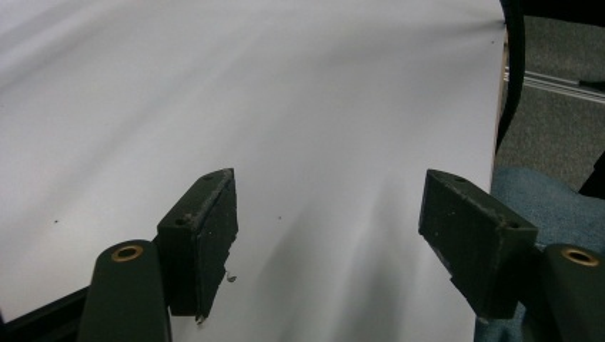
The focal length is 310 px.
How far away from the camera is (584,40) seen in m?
1.225

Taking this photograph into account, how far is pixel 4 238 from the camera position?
0.446 ft

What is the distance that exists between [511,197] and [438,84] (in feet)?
0.429

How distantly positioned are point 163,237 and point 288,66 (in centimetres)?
15.7

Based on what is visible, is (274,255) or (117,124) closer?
(274,255)

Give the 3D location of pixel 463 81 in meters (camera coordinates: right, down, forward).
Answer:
(0.097, -0.054, 0.187)

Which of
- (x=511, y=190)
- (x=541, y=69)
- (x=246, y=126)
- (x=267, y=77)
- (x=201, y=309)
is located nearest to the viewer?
(x=201, y=309)

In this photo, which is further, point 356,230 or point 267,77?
point 267,77

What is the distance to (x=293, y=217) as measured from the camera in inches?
5.45

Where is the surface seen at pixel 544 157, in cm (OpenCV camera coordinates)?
(71.9, -4.1, 91.4)

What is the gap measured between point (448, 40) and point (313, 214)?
16.2 cm

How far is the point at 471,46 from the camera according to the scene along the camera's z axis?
207 mm

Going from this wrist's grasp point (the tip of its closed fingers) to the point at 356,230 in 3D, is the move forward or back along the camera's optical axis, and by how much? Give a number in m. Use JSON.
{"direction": "forward", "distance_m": 0.021}

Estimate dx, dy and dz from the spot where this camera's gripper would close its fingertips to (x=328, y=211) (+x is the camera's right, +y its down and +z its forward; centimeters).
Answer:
(0.2, 1.1, 2.6)

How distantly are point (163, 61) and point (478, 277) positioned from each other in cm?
21.3

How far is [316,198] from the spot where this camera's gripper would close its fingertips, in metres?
0.031

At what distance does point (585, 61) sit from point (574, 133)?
0.403 metres

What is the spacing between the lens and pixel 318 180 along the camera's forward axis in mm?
149

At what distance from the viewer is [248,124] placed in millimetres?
171

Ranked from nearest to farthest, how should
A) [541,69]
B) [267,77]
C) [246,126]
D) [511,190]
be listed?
1. [246,126]
2. [267,77]
3. [511,190]
4. [541,69]

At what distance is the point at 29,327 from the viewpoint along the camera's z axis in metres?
0.063

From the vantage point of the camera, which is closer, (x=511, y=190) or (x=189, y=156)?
(x=189, y=156)

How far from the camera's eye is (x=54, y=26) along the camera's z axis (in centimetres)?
23.5

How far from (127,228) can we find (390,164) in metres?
0.126

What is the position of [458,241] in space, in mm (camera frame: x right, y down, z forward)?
(41, 19, 81)

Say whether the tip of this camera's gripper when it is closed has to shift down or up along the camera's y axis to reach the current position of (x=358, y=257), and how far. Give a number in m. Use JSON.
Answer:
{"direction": "down", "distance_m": 0.028}

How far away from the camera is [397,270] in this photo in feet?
0.407
